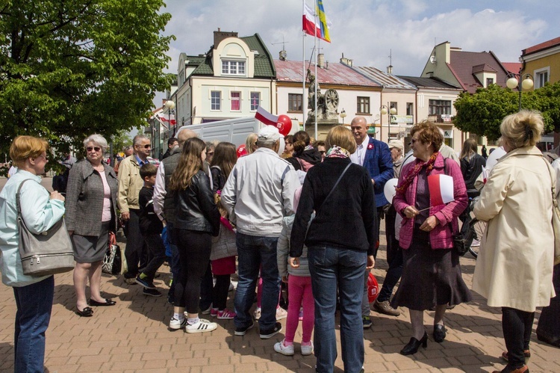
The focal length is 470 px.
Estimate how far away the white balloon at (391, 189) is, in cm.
482.2
